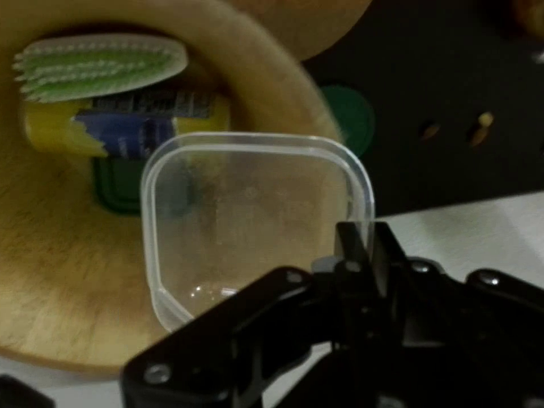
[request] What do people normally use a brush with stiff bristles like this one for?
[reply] It is normally used for scrubbing dirt off things.
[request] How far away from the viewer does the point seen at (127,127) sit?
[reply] About 0.303 m from the camera.
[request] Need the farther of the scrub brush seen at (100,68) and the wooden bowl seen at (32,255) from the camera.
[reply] It would be the wooden bowl.
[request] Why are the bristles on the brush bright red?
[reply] They aren't red; the bristles are green and whitish.
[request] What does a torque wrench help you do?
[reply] It helps you tighten a bolt or nut to a specific torque.
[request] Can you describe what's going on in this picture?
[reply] A black gripper is at the edge of a clear plastic container, which is over a round wooden bowl. Inside the bowl are a brush, a yellow and blue packaged item and something dark green. Beside the bowl is a black surface with a few small brownish bits on it.
